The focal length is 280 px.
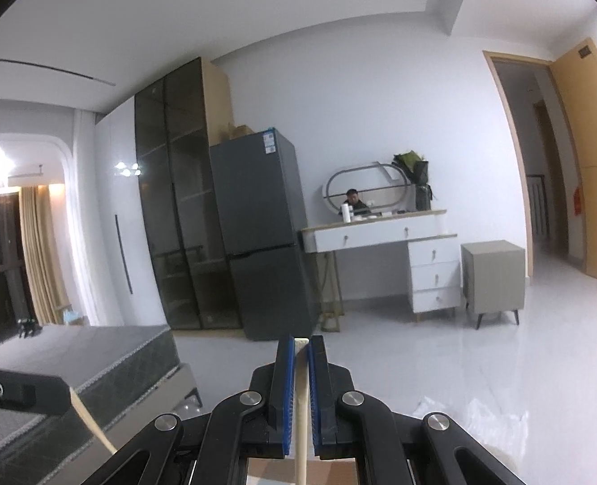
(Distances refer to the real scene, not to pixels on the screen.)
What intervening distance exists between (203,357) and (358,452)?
1892mm

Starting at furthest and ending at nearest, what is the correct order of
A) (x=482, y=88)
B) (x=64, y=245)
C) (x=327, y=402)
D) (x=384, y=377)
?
(x=64, y=245), (x=482, y=88), (x=384, y=377), (x=327, y=402)

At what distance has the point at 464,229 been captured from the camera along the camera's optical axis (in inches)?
72.43

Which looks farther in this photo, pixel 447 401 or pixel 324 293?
pixel 324 293

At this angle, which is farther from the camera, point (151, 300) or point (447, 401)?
point (151, 300)

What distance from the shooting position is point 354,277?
218.7 centimetres

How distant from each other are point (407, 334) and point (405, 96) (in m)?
1.76

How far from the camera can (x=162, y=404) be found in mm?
880

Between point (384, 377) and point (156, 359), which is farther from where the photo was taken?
point (384, 377)

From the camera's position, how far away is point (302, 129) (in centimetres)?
210.1

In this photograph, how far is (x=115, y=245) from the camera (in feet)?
7.30

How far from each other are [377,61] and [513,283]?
193.0 cm

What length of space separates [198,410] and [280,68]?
2547 mm

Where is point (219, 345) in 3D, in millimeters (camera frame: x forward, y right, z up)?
(1863, -580, -738)

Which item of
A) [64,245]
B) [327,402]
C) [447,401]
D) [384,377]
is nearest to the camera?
[327,402]

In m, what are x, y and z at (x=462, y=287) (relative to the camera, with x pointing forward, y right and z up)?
(1.603, 1.102, -0.275)

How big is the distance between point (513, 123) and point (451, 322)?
1.75 meters

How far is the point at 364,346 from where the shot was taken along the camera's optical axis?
150.9 centimetres

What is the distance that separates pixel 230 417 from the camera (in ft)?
0.21

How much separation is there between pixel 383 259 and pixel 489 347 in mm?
1108

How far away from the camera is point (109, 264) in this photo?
2275mm

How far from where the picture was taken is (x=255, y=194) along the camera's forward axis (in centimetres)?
170.7

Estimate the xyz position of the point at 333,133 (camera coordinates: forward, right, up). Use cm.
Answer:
(203.9, 26.8, 85.6)
